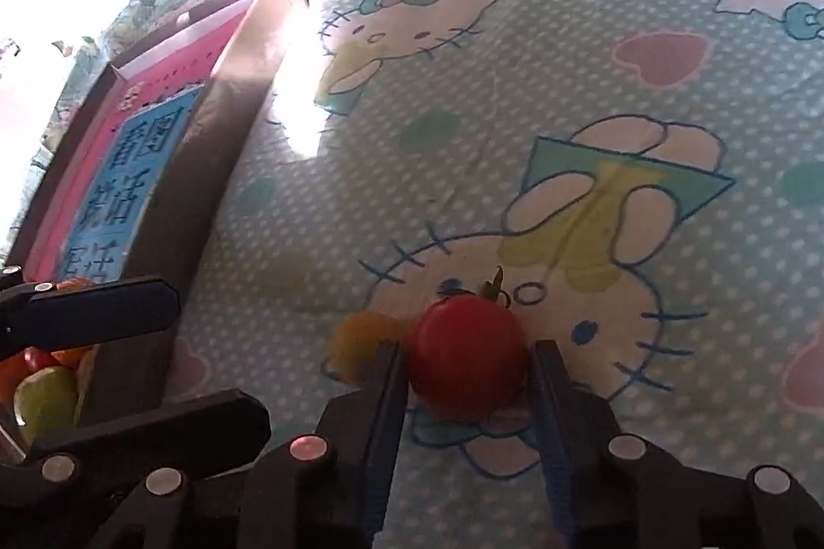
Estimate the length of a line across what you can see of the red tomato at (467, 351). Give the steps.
Actual size ~ 3.2 cm
Opposite edges: (464, 420), (471, 294)
Size in pixels = sqrt((471 - 464)**2 + (420 - 294)**2) = 126 px
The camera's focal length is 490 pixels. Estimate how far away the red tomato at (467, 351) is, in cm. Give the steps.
Depth = focal length * actual size / size in pixels = 490 * 3.2 / 126 = 12.4 cm
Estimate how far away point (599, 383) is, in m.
0.115
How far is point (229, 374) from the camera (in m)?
0.159
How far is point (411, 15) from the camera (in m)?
0.229
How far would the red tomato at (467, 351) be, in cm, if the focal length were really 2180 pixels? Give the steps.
Depth = focal length * actual size / size in pixels = 2180 * 3.2 / 126 = 55.4 cm
